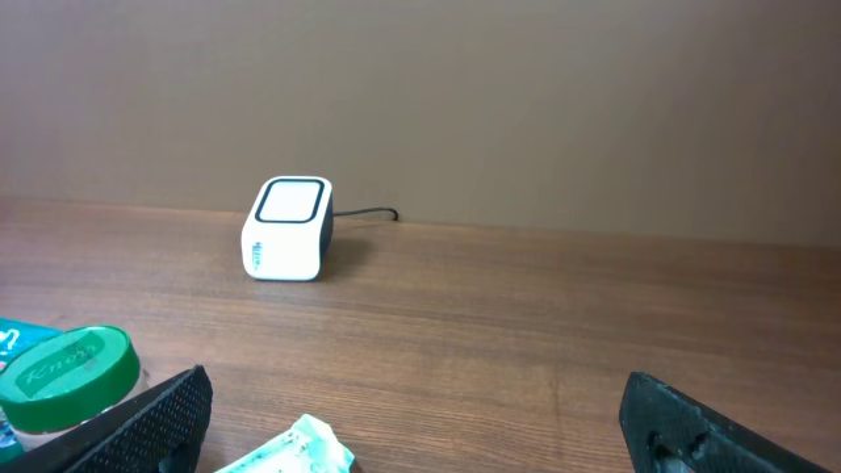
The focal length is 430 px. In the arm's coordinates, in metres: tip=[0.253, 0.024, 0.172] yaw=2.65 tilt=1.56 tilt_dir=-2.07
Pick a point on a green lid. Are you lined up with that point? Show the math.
Green lid: at (74, 373)
Going straight down, the gripper lands: below the image
Gap right in the image ≈ -0.196 m
Gap up in the image ≈ 0.113 m
Image right, in the arm's axes = (cos(yaw), sin(yaw)) = (cos(2.65), sin(2.65)) = (-0.882, 0.472)
Image up, in the arm's axes = (-sin(yaw), cos(yaw)) = (-0.472, -0.882)
Move = gap right · image right + gap up · image up = -0.196 · (-0.882, 0.472) + 0.113 · (-0.472, -0.882) = (0.120, -0.192) m
Target = tip + move = (0.253, 0.024) + (0.120, -0.192) = (0.373, -0.168) m
Length of the move = √(0.120² + (-0.192)²) = 0.226 m
Lined up (within 0.02 m)? 0.226 ≥ 0.02, so no
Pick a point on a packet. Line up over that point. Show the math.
Packet: at (305, 451)
Going straight down, the gripper lands: below the image
Gap right in the image ≈ -0.067 m
Gap up in the image ≈ 0.110 m
Image right, in the arm's axes = (cos(yaw), sin(yaw)) = (cos(2.65), sin(2.65)) = (-0.882, 0.472)
Image up, in the arm's axes = (-sin(yaw), cos(yaw)) = (-0.472, -0.882)
Move = gap right · image right + gap up · image up = -0.067 · (-0.882, 0.472) + 0.110 · (-0.472, -0.882) = (0.007, -0.129) m
Target = tip + move = (0.253, 0.024) + (0.007, -0.129) = (0.260, -0.105) m
Length of the move = √(0.007² + (-0.129)²) = 0.129 m
Lined up already (within 0.02 m)? 0.129 ≥ 0.02, so no
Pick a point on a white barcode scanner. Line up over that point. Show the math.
White barcode scanner: at (287, 229)
Going straight down, the gripper lands: below the image
Gap right in the image ≈ -0.144 m
Gap up in the image ≈ 0.365 m
Image right, in the arm's axes = (cos(yaw), sin(yaw)) = (cos(2.65), sin(2.65)) = (-0.882, 0.472)
Image up, in the arm's axes = (-sin(yaw), cos(yaw)) = (-0.472, -0.882)
Move = gap right · image right + gap up · image up = -0.144 · (-0.882, 0.472) + 0.365 · (-0.472, -0.882) = (-0.045, -0.390) m
Target = tip + move = (0.253, 0.024) + (-0.045, -0.390) = (0.208, -0.366) m
Length of the move = √((-0.045)² + (-0.390)²) = 0.393 m
Lined up already (within 0.02 m)? 0.393 ≥ 0.02, so no
